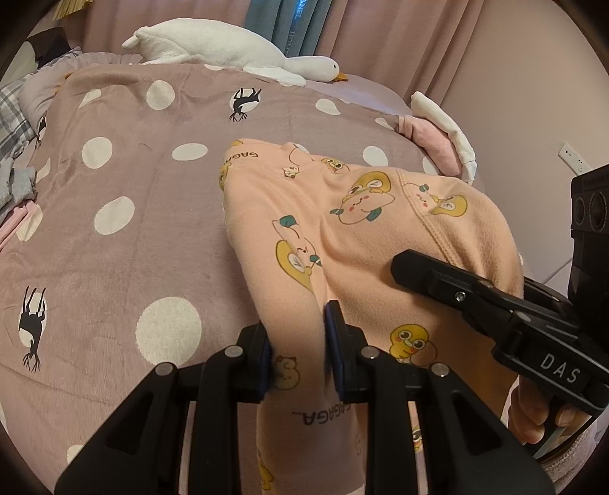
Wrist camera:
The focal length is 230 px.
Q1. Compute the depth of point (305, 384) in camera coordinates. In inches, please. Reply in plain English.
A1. Point (305, 384) has a depth from the camera of 3.1 inches.

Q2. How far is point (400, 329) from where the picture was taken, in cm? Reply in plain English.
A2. From the lens, point (400, 329) is about 11.6 centimetres away.

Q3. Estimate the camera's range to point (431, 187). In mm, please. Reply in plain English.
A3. Point (431, 187) lies at roughly 141 millimetres from the camera.

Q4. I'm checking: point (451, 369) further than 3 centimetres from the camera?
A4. Yes

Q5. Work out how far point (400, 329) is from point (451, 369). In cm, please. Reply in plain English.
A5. Point (400, 329) and point (451, 369) sit about 5.6 centimetres from each other.

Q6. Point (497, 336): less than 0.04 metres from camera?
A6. No

